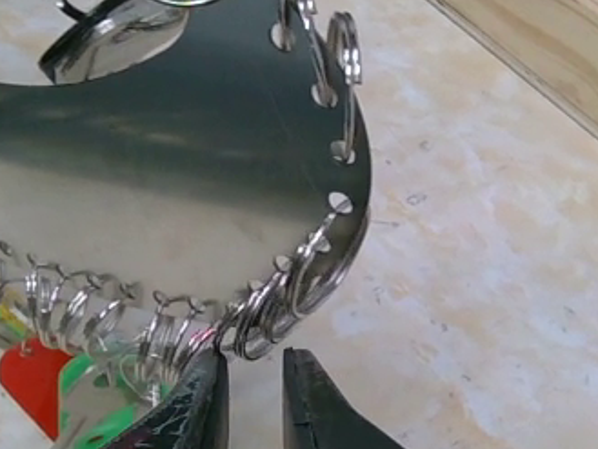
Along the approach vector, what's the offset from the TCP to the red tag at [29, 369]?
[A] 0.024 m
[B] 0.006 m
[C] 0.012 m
[A]
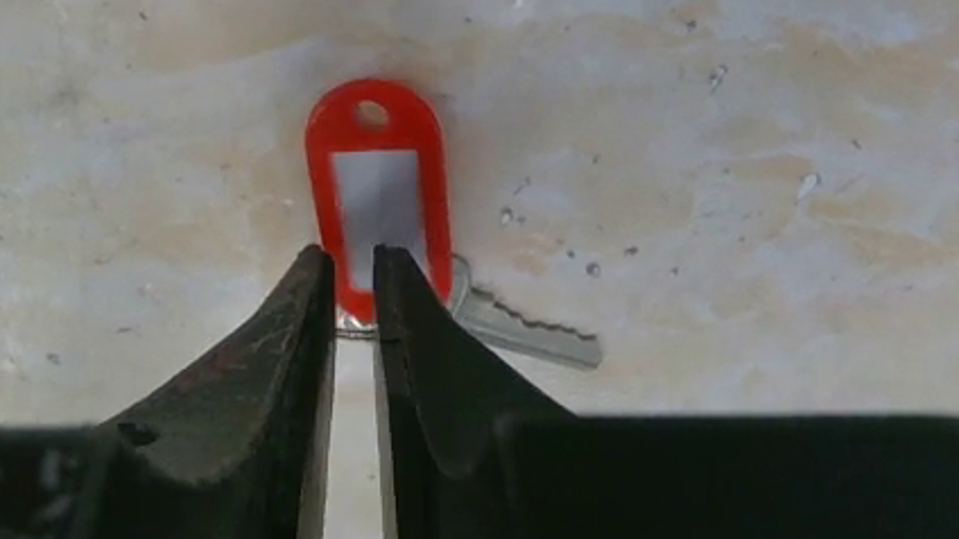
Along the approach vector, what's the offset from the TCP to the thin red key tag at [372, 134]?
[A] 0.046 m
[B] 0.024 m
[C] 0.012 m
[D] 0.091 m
[C]
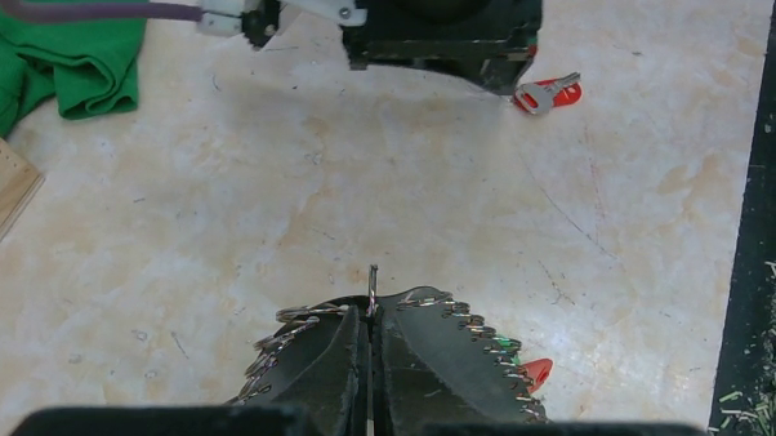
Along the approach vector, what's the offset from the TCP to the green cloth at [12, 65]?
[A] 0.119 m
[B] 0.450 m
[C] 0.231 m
[C]
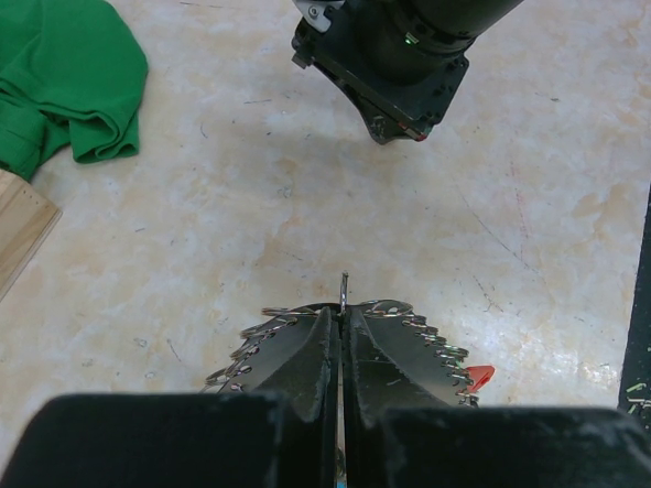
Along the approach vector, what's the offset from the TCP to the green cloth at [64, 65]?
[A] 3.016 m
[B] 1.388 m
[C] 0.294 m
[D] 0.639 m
[C]
